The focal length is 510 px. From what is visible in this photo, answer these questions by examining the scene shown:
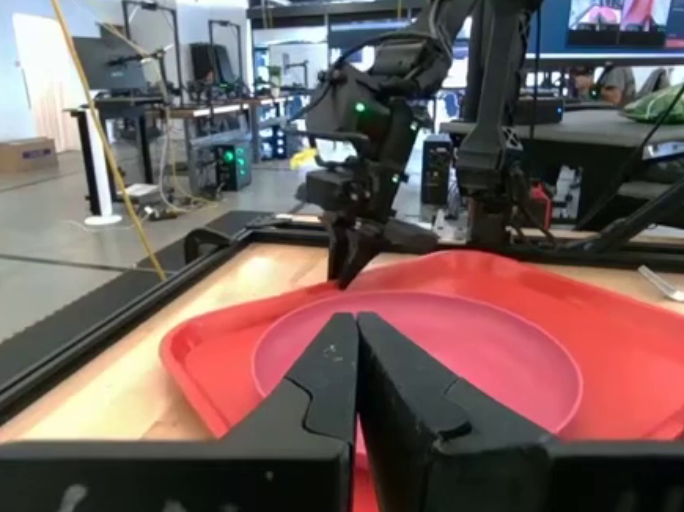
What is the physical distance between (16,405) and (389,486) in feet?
1.350

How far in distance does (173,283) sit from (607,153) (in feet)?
2.567

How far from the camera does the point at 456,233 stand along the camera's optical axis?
2.529 feet

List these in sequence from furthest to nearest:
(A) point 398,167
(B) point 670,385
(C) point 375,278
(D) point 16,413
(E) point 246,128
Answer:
(E) point 246,128 > (C) point 375,278 > (A) point 398,167 > (B) point 670,385 > (D) point 16,413

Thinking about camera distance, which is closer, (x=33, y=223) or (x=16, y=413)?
(x=16, y=413)

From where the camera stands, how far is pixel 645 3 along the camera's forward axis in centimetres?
131.1

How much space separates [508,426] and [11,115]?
6313 mm

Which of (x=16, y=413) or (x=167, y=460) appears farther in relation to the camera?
(x=16, y=413)

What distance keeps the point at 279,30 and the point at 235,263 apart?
4.601m

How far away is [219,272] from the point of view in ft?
2.241

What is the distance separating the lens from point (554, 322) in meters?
0.545

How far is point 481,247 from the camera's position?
2.421 ft

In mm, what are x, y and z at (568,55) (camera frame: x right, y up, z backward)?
(570, 507, -1319)

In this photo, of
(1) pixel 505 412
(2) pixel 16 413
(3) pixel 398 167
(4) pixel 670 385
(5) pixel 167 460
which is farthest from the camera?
(3) pixel 398 167

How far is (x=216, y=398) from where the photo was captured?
40.4 centimetres

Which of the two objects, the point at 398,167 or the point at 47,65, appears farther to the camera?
the point at 47,65

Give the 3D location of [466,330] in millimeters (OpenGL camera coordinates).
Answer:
(121, -73, -510)

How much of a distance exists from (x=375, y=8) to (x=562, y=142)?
409.0cm

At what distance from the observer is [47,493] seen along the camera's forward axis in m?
0.035

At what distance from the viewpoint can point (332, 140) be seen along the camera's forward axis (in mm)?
497

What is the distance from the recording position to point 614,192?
0.903 metres

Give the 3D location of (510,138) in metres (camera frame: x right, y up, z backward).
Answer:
(0.225, 0.158, -0.701)

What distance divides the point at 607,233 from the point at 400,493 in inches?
29.03
